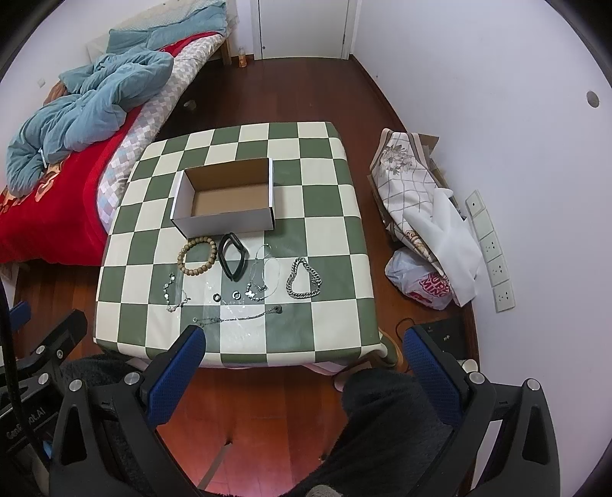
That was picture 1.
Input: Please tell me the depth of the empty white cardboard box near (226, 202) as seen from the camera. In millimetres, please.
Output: 452
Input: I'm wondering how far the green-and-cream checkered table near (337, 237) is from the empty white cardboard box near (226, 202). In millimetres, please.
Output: 232
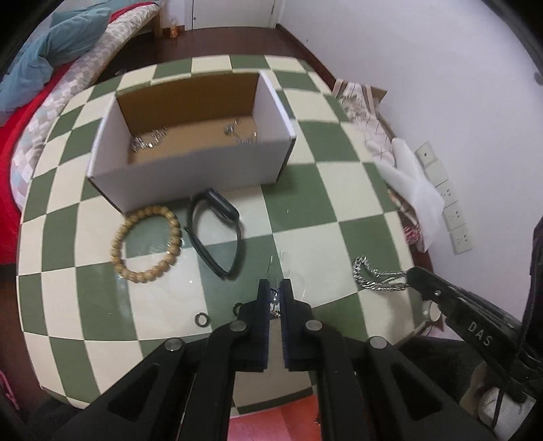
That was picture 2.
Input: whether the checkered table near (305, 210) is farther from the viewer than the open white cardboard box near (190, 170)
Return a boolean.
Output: True
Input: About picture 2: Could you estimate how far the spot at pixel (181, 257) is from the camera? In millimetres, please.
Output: 180
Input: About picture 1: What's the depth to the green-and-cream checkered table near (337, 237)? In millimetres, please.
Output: 431
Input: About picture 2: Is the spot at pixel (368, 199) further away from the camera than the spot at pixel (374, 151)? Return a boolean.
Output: False
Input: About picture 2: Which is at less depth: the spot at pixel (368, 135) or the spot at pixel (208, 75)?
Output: spot at pixel (208, 75)
